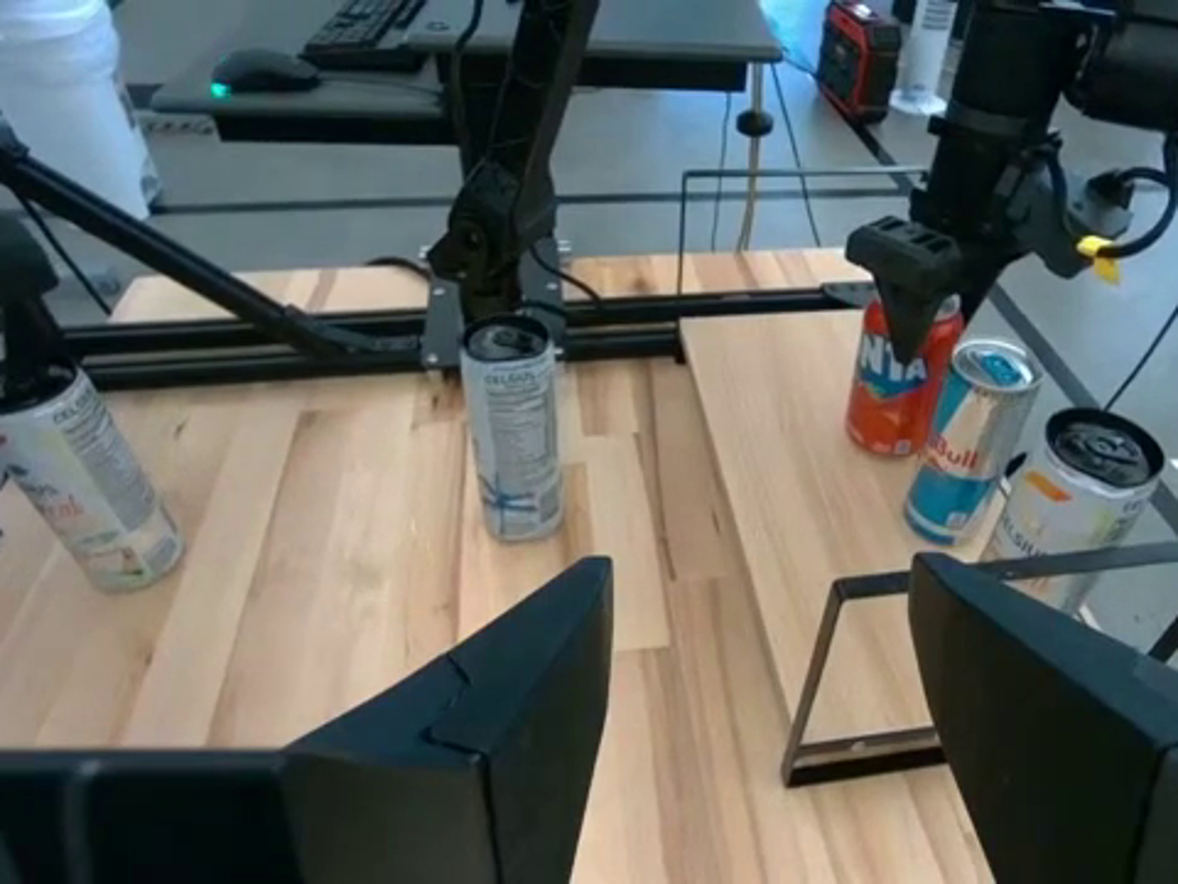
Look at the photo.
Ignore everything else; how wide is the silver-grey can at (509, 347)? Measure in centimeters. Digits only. 5.3
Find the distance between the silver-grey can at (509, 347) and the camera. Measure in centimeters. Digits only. 48.7
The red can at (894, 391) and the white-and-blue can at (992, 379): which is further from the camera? red can
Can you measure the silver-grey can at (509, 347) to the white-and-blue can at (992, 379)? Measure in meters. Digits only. 0.285
